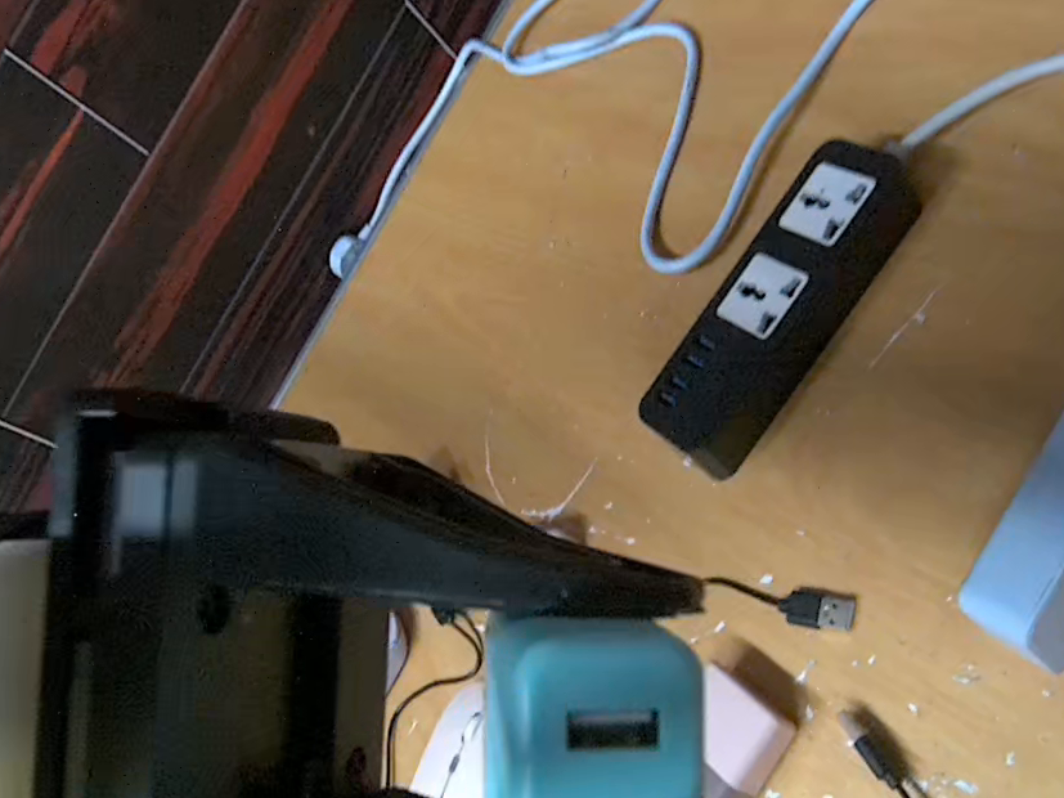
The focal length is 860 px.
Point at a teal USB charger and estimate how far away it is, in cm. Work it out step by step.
Location: (592, 685)
Edges: (485, 795), (701, 793)
Size in the image = sqrt((701 - 485)**2 + (795 - 793)**2) = 216 px
Physical size ~ 3.1 cm
Depth = focal length * physical size / size in the image = 860 * 3.1 / 216 = 12.3 cm
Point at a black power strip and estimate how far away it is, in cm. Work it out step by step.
Location: (772, 321)
Edges: (736, 268), (833, 337)
Size in the image = sqrt((833 - 736)**2 + (337 - 268)**2) = 119 px
Physical size ~ 5.4 cm
Depth = focal length * physical size / size in the image = 860 * 5.4 / 119 = 39.0 cm
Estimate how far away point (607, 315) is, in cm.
51.3
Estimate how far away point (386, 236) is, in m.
0.702
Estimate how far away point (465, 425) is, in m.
0.558
